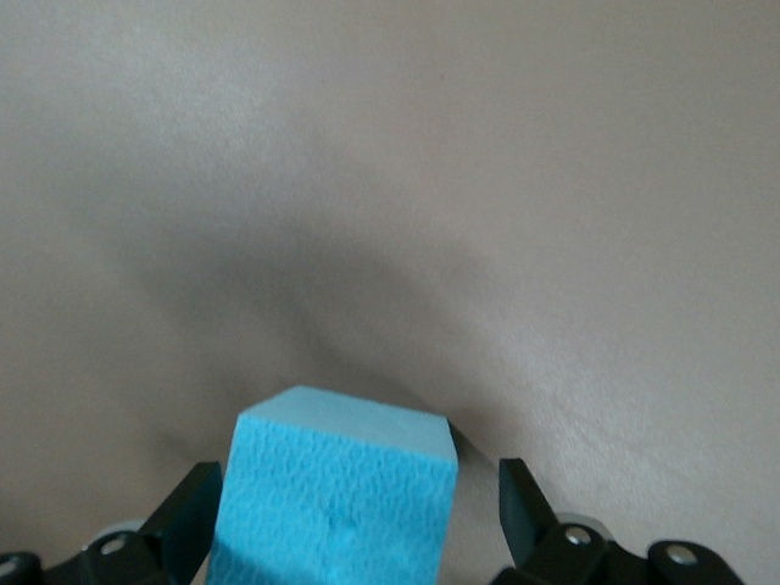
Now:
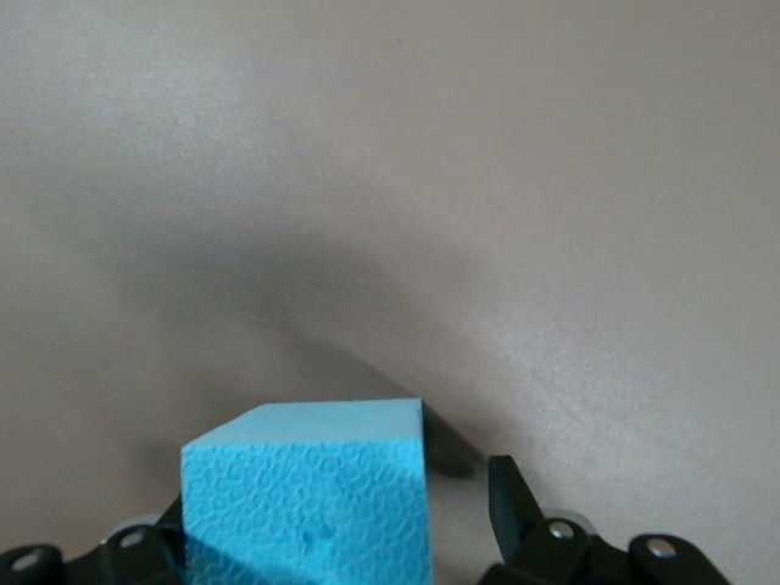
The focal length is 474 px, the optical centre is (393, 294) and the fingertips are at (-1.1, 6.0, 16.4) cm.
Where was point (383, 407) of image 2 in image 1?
[415, 418]
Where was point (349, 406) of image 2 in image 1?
[381, 409]
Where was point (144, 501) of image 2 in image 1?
[151, 491]
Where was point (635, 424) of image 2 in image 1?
[649, 456]
